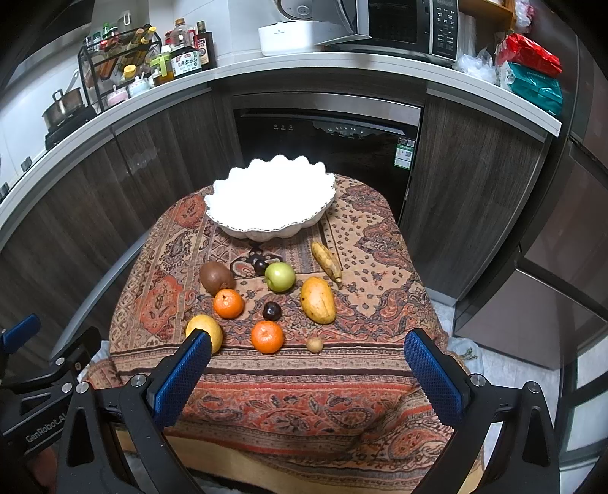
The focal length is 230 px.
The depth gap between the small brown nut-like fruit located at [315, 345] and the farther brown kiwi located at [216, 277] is 5.6 cm.
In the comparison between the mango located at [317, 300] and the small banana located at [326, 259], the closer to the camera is the mango.
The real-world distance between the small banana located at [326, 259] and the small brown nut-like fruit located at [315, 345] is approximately 14.5 cm.
